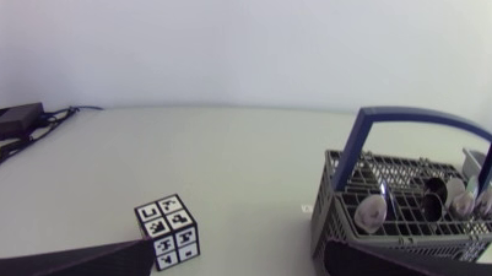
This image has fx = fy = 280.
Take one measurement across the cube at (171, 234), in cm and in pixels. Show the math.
True size ≈ 8.2 cm
Edge pixels: (158, 200), (182, 261)
Size in pixels = sqrt((182 - 158)^2 + (261 - 200)^2) = 66 px
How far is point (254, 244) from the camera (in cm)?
36.4
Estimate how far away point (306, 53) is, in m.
0.642
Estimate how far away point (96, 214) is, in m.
0.390
